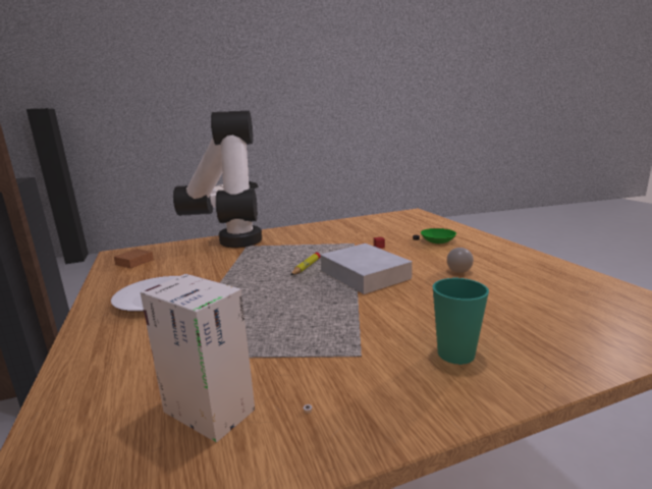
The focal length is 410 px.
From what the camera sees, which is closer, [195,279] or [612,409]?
[195,279]

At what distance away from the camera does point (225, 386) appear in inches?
18.33

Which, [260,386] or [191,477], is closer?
[191,477]

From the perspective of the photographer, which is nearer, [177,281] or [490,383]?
[177,281]

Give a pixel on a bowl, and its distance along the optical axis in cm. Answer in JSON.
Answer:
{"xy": [438, 233], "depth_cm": 115.8}

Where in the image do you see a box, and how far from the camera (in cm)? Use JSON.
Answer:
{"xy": [133, 258], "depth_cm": 103.1}

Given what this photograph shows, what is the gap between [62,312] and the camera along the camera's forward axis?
6.464 feet

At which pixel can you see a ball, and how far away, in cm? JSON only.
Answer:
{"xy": [459, 260], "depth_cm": 87.8}

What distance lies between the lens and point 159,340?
47.4cm

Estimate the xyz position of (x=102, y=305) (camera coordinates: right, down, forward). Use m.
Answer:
(-0.452, 0.123, 0.830)

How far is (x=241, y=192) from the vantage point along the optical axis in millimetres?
1137

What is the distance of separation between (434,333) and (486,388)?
5.73 inches

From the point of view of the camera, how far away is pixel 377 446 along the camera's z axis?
45.1cm

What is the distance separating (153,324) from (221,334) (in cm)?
8.7

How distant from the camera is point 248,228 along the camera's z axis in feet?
3.820

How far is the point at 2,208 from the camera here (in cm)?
148.0

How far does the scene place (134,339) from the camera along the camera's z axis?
2.275 feet

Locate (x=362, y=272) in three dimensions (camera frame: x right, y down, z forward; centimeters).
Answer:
(7.2, 5.6, 82.2)

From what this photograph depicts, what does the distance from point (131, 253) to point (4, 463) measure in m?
0.672

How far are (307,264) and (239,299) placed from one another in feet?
1.632
